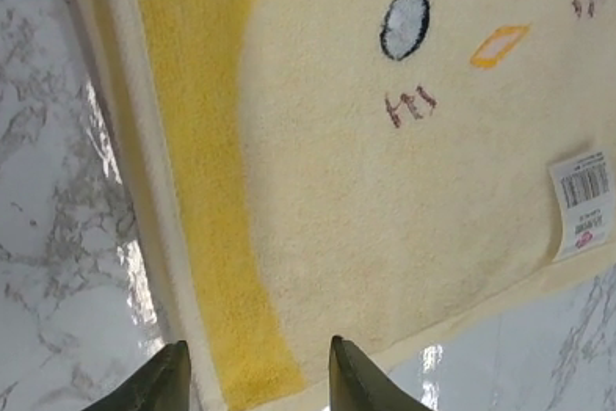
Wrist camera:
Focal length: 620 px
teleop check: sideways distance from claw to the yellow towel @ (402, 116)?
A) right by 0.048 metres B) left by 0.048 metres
A
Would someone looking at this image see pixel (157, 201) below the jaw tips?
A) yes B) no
B
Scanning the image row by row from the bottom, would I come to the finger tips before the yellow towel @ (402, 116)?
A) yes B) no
A
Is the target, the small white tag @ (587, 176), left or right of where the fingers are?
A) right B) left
A
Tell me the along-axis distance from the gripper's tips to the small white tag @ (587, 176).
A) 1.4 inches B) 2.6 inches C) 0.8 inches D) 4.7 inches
D
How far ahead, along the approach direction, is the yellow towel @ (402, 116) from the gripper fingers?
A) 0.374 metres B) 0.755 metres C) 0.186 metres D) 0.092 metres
D
